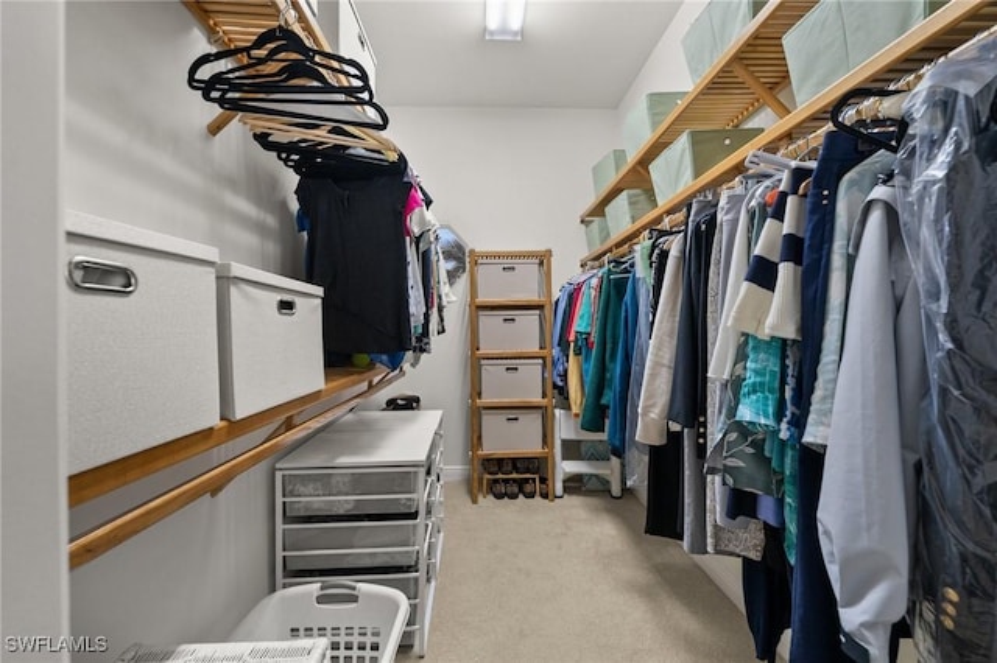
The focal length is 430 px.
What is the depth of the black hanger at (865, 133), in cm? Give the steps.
Opposite edges: (830, 122), (905, 122)
Actual span ≈ 12.9 cm
Apparent span = 905 - 830 = 75 px
Depth = focal length * actual span / apparent span = 430 * 12.9 / 75 = 74.0 cm
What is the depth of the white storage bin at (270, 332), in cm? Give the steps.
Opposite edges: (235, 262), (235, 421)
Actual span ≈ 28.8 cm
Apparent span = 421 - 262 = 159 px
Depth = focal length * actual span / apparent span = 430 * 28.8 / 159 = 77.9 cm
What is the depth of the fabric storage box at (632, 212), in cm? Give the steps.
Opposite edges: (606, 225), (652, 192)
Actual span ≈ 29.6 cm
Apparent span = sqrt((652 - 606)^2 + (225 - 192)^2) = 57 px
Depth = focal length * actual span / apparent span = 430 * 29.6 / 57 = 223.3 cm
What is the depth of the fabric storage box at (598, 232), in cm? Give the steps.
Opposite edges: (596, 218), (596, 249)
Actual span ≈ 20.9 cm
Apparent span = 249 - 218 = 31 px
Depth = focal length * actual span / apparent span = 430 * 20.9 / 31 = 289.9 cm
